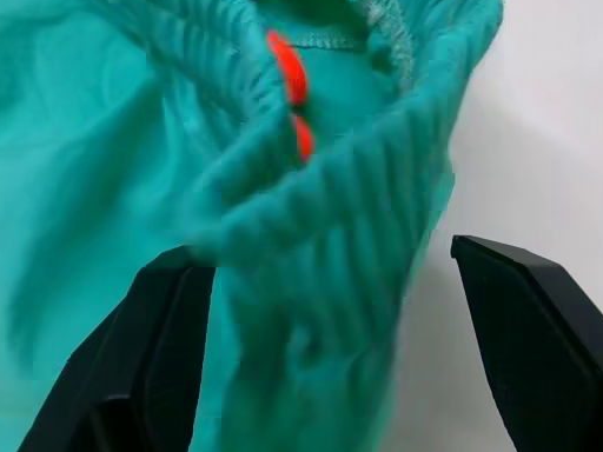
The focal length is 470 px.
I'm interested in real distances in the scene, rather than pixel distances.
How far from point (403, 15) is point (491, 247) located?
0.213ft

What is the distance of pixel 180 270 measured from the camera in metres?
0.08

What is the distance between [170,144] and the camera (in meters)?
0.14

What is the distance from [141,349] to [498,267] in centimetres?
6.1

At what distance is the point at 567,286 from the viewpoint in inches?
2.91

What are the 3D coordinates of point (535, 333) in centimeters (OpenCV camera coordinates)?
(3.7, 1.7, 7.4)

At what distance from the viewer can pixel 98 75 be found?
0.472 feet

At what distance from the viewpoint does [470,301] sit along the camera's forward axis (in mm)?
93

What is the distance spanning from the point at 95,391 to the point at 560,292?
0.225 feet

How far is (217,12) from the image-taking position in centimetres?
9.7

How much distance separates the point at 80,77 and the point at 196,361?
4.29 inches

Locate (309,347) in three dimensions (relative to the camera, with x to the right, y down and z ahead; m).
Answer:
(0.001, 0.024, 0.091)

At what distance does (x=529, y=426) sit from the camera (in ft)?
0.25

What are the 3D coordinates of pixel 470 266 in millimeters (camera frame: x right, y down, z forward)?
(33, 8, 92)

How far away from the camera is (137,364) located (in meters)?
0.06

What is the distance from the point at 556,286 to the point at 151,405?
6.3 centimetres

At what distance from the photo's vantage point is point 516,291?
0.08 meters
